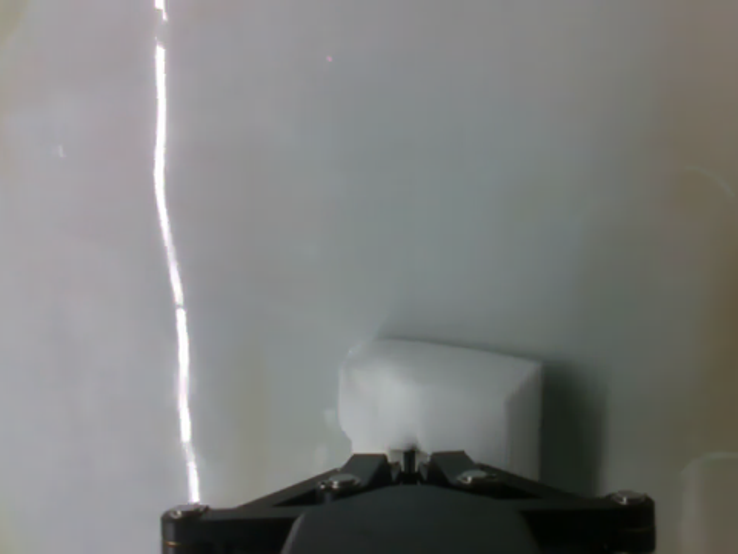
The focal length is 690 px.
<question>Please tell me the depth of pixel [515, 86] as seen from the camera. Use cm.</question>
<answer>23.1 cm.</answer>
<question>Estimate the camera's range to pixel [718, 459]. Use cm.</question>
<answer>The depth is 22.7 cm.</answer>
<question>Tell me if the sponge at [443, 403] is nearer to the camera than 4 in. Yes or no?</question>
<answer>no</answer>
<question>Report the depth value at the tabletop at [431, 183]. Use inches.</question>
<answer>9.8 in.</answer>
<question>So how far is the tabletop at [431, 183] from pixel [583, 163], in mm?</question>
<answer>roughly 53 mm</answer>
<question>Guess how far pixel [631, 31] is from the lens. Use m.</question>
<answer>About 0.215 m.</answer>
